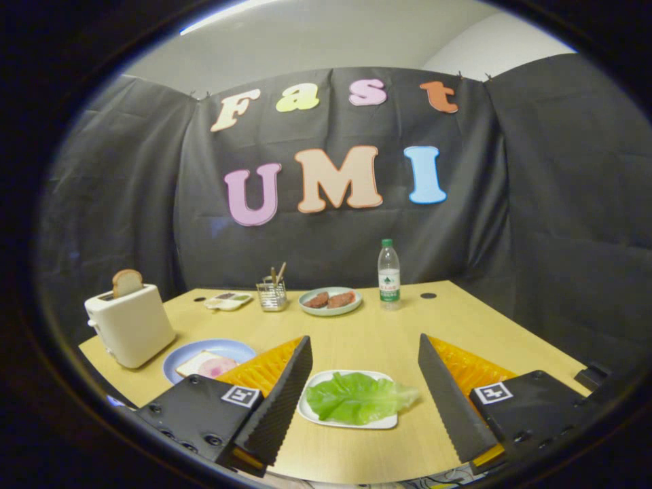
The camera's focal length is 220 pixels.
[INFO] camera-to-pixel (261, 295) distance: 0.74 m.
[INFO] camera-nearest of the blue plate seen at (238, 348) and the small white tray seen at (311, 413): The small white tray.
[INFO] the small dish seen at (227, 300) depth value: 0.81 m.
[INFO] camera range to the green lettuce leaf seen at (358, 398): 0.26 m.
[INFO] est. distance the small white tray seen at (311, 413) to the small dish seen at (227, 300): 0.68 m.
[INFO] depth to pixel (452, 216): 0.87 m.
